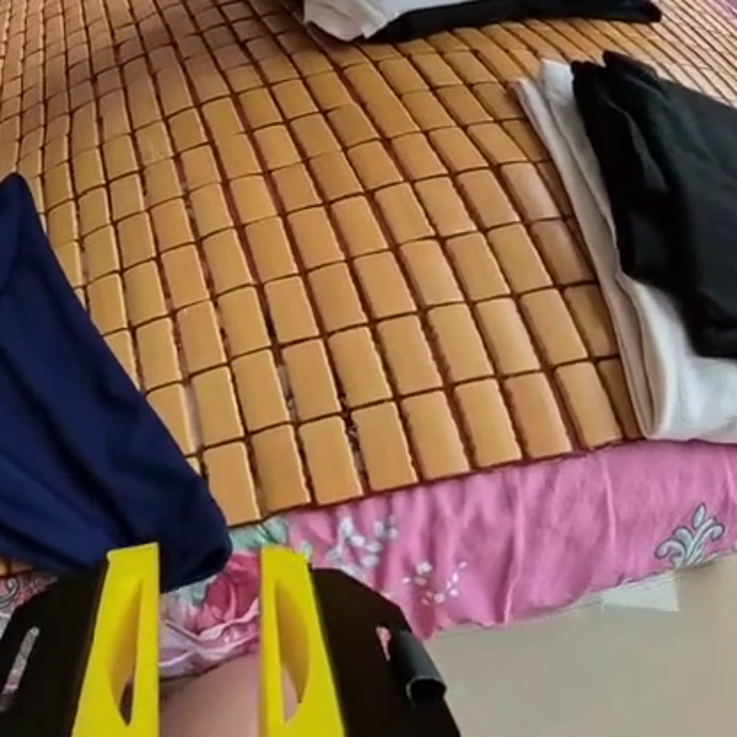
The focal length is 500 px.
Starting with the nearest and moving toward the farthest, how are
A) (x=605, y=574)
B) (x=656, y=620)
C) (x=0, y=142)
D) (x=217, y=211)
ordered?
(x=605, y=574)
(x=217, y=211)
(x=0, y=142)
(x=656, y=620)

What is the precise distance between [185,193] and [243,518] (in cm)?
22.5

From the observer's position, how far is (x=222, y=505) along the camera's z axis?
238 millimetres

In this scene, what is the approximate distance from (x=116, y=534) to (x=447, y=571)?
0.178 meters

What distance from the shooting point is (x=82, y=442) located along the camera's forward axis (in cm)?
24.3

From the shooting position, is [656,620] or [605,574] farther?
[656,620]

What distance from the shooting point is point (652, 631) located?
2.401ft

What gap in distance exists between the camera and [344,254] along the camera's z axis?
0.303m

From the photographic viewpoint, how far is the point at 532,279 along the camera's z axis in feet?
0.955

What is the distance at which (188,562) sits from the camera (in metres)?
0.219

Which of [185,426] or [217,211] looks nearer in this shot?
[185,426]

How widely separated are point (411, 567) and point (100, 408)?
0.193 metres

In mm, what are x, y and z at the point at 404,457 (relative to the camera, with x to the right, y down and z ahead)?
(18, 42, 247)

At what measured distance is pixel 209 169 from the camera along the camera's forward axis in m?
0.334

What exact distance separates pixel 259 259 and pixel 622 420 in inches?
8.59

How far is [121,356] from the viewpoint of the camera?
0.904 ft

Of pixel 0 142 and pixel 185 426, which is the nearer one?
pixel 185 426

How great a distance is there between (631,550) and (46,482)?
335 millimetres

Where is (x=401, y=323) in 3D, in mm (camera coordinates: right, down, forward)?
(18, -24, 279)

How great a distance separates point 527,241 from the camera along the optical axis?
0.301 m

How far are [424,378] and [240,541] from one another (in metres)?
0.127

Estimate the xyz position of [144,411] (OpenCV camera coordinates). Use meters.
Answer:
(-0.119, 0.019, 0.250)

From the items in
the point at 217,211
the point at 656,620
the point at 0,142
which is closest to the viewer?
the point at 217,211
